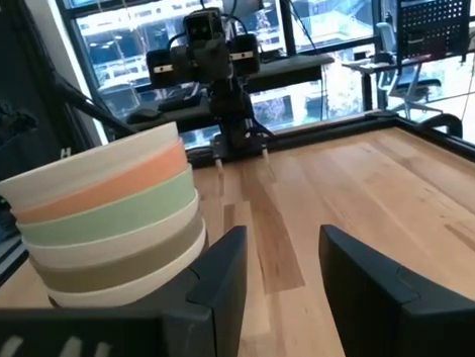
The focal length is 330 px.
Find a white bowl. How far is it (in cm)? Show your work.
Pixel: (28, 190)
Opposite edges: (83, 152), (95, 183)
Size in pixels = √((95 - 83)² + (183 - 152)²) = 33 px
True size ≈ 2.2 cm
Distance from the camera = focal length × true size / size in pixels = 330 × 2.2 / 33 = 22.0 cm
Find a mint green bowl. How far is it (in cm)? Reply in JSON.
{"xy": [145, 207], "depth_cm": 24.4}
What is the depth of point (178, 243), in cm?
27.1
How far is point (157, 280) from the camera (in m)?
0.259
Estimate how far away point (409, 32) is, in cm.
214.5
